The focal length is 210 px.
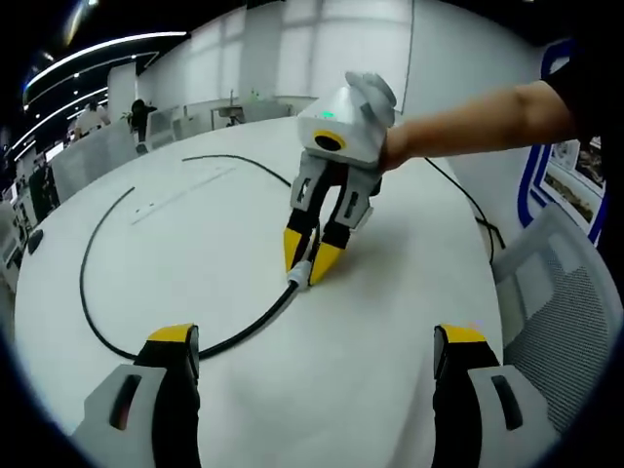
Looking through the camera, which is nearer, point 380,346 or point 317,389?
point 317,389

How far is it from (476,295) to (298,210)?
25.2 cm

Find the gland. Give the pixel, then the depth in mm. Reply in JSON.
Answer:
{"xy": [297, 278], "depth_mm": 196}

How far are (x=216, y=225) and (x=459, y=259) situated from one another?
0.364 metres

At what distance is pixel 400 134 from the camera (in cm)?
21.4

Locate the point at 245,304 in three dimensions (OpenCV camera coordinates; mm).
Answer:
(-67, 65, 180)

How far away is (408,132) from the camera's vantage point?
0.699ft

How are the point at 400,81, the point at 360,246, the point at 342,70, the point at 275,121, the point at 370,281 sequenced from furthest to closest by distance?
the point at 342,70
the point at 400,81
the point at 275,121
the point at 360,246
the point at 370,281

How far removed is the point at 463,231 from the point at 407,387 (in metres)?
0.322

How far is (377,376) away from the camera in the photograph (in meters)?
0.134

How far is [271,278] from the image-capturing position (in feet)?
0.689

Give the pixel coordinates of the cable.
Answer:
(248, 331)

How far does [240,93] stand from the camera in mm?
2416

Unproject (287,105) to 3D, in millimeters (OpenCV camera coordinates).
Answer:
(-372, -1659, 2245)

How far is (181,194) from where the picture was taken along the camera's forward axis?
338 mm

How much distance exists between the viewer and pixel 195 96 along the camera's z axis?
266.3cm

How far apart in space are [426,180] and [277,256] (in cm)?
50.3

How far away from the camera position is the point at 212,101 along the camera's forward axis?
2.562 m

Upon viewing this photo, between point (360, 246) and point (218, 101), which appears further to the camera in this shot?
point (218, 101)
